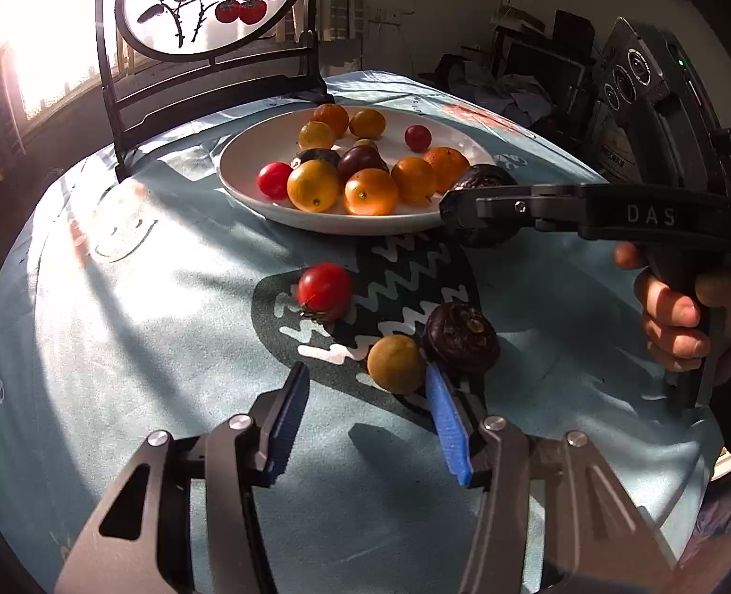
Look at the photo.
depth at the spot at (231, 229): 200 millimeters
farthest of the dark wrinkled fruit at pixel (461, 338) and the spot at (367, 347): The spot at (367, 347)
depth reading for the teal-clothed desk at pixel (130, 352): 134 millimeters
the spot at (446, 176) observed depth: 218 millimeters
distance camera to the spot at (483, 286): 185 millimeters
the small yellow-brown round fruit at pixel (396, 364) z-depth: 127 millimeters
